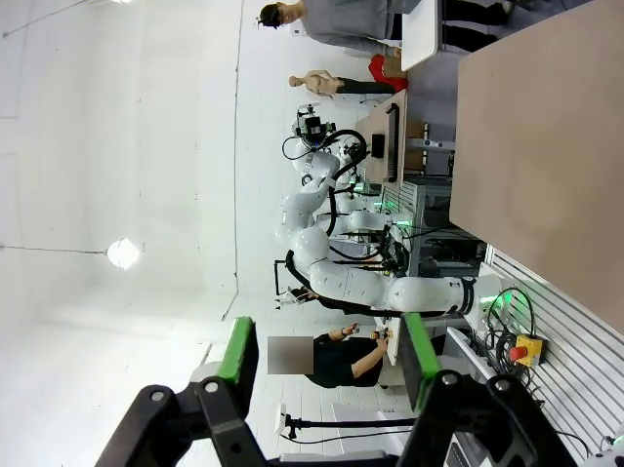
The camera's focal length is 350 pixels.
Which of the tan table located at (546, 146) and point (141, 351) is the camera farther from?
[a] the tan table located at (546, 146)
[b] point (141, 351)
b
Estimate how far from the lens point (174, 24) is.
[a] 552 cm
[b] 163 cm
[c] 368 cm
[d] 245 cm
c
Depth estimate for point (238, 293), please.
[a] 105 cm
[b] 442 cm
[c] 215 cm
b
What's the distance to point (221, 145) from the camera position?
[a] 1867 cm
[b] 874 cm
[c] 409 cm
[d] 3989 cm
c
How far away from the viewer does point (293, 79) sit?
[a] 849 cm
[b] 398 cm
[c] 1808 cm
b
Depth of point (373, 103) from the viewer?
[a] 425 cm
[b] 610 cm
a
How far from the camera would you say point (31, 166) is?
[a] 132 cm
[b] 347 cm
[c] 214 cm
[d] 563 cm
b
